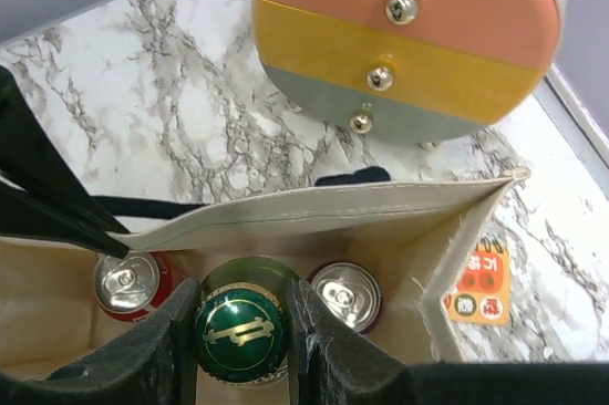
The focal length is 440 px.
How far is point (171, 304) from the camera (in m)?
0.12
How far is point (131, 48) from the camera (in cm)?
53.0
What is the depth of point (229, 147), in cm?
49.2
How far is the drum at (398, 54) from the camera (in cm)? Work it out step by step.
Real size ≈ 23.0 cm
Endpoints: (258, 54), (554, 54)
Size in the image = 554 − 258 = 296 px
Distance = focal length × real size / size in the image = 440 × 23.0 / 296 = 34.2 cm
